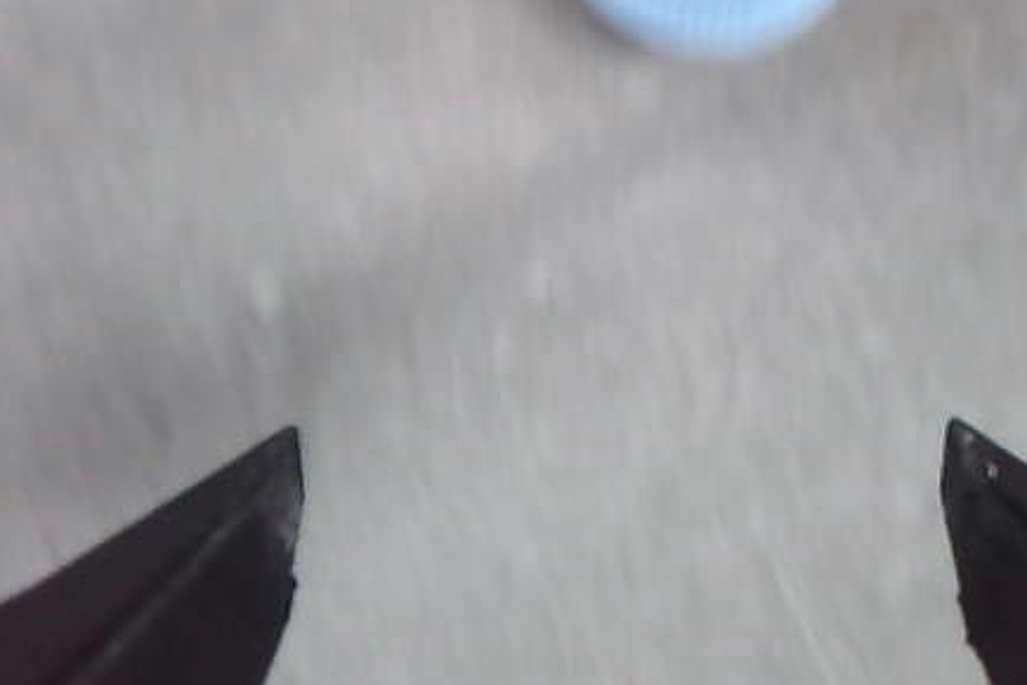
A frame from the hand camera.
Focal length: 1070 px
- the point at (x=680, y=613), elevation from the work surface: 0 mm
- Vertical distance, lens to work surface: 312 mm
